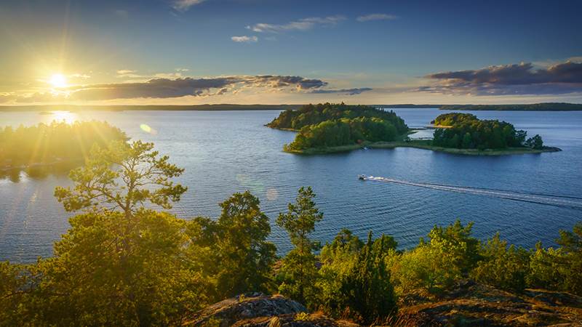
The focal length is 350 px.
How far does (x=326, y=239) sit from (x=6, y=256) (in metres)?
52.7

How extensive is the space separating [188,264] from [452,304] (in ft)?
65.5

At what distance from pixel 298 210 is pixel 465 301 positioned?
16.1 m

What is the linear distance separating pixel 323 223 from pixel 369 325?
55680 millimetres

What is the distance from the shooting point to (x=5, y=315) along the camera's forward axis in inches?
557

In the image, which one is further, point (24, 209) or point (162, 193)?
point (24, 209)

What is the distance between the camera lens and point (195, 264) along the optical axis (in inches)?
1203

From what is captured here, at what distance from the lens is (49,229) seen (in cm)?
6606

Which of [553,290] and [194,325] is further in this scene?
[553,290]

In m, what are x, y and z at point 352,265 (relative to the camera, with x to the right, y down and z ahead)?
(4.11, 6.83, 23.12)

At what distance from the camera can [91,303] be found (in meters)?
15.5

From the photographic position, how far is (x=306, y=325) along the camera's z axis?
14.5m

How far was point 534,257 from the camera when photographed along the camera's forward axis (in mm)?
38344

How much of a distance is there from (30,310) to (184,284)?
20.7ft

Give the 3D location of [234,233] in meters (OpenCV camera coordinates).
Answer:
(-5.04, 6.28, 30.94)

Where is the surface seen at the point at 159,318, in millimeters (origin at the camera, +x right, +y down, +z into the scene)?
(-6291, 7441, 16578)

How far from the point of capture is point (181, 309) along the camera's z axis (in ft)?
59.8

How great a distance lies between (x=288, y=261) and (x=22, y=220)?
67.6 meters

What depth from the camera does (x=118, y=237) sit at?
17.1m

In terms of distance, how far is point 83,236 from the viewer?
15.2m

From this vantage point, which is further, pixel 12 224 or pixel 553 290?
pixel 12 224

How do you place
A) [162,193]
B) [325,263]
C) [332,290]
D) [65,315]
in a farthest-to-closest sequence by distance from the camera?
1. [325,263]
2. [332,290]
3. [162,193]
4. [65,315]

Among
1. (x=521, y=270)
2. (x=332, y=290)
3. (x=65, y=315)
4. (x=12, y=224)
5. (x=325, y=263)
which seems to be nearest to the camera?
(x=65, y=315)
